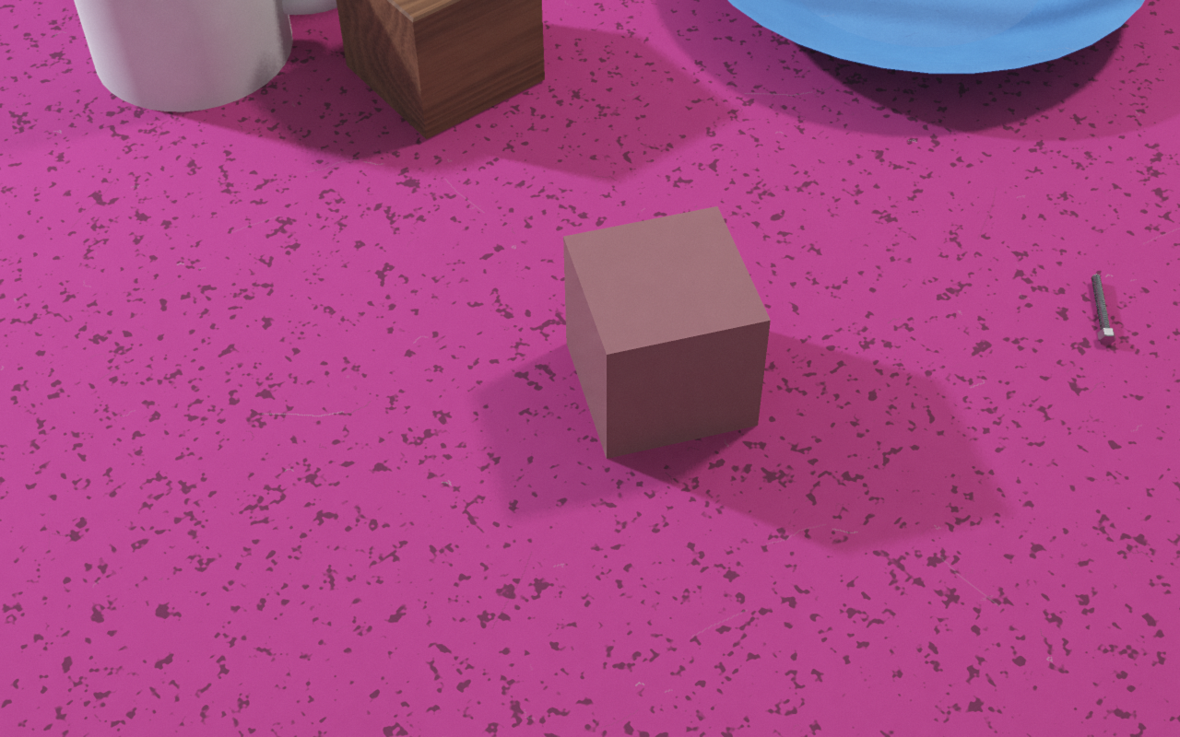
If you stretched a string from the cube @ column 664, row 331 straight to the bolt @ column 1102, row 310, how long would it be? (in cm) Tell me briefly.
Close to 15.4 cm.
depth from camera for the bolt @ column 1102, row 310
(in cm) Tell me briefly.
49.2 cm from the camera.
What distance separates the cube @ column 664, row 331 from the camera? (in cm) Tell me briefly.
Somewhere near 43.0 cm.
Which object, pixel column 626, row 404 or pixel column 669, row 202, has more distance to the camera? Answer in a sentence.
Pixel column 669, row 202 is further.
From where this photo was taken, how far away is pixel column 748, row 137? (in cm) Tell me briefly.
Approximately 55.1 cm.
Pixel column 399, row 159: more than 30 cm from the lens or not? Write 1 for yes and 0 for no.
1
